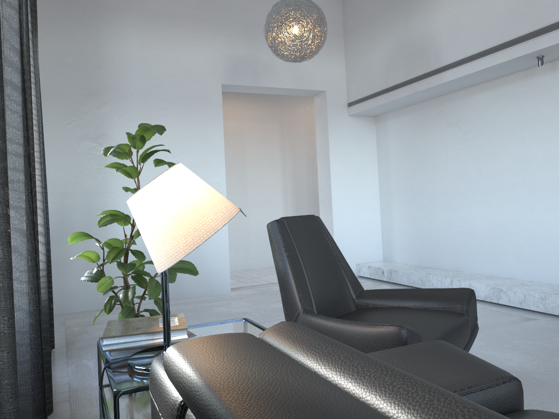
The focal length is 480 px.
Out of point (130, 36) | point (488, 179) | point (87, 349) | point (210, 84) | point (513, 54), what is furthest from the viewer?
point (210, 84)

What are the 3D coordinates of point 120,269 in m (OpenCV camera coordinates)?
(-0.72, 0.36, 2.18)

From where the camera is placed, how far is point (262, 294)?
478 centimetres

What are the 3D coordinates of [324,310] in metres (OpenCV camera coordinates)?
(0.20, 0.55, 2.19)

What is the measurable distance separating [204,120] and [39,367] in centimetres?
407

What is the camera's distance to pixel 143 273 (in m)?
2.42

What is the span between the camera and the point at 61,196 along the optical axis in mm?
4375

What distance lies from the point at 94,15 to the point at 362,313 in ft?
12.7

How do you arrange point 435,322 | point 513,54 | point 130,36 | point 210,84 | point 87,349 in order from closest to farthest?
point 435,322 → point 87,349 → point 513,54 → point 130,36 → point 210,84

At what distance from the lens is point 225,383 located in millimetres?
730

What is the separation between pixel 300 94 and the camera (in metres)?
5.70

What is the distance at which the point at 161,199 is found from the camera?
1401 mm

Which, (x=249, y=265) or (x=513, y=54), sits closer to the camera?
(x=513, y=54)

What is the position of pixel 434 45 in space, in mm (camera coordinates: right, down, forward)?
(1398, -1307, 4369)

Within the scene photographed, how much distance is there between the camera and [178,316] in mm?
1780

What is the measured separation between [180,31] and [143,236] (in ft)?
12.8

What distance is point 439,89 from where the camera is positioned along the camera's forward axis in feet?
14.9

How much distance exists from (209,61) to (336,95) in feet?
5.04

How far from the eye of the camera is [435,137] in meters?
4.94

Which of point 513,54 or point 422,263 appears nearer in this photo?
point 513,54

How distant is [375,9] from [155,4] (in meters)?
2.28

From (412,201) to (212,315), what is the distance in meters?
2.57
